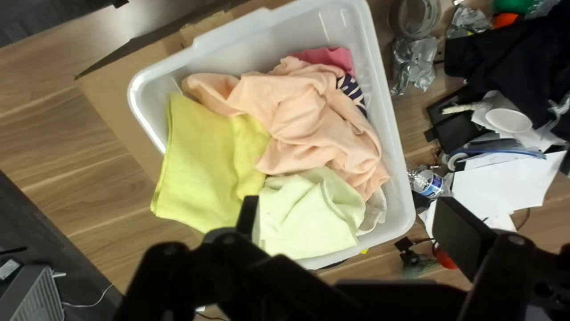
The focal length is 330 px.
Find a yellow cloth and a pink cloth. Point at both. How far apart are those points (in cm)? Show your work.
Yellow cloth: at (200, 164), depth ~ 38.8 cm
Pink cloth: at (331, 56), depth ~ 41.8 cm
Difference across the image ~ 21.1 cm
Depth difference = 41.8 - 38.8 = 3.0 cm
Total distance = sqrt(difference across the image**2 + depth difference**2) = sqrt(21.1**2 + 3.0**2) = 21.3 cm
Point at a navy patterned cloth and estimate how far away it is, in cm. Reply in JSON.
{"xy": [353, 92], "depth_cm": 42.0}
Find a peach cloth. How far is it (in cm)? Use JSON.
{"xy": [307, 120], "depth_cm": 40.5}
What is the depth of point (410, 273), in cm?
104.9
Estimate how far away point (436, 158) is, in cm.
87.3
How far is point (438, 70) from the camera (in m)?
0.75
